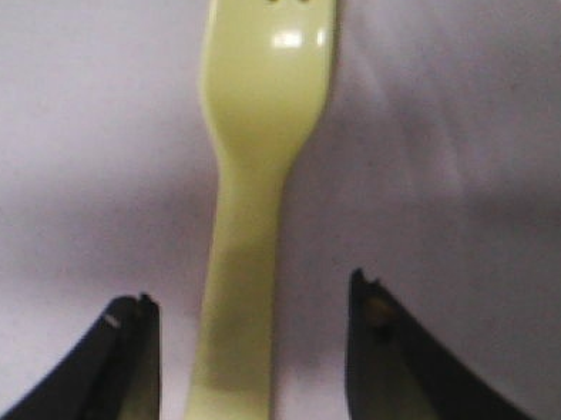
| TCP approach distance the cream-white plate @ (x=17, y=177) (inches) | 1.6 |
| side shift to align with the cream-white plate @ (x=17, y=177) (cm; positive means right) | -5.0 |
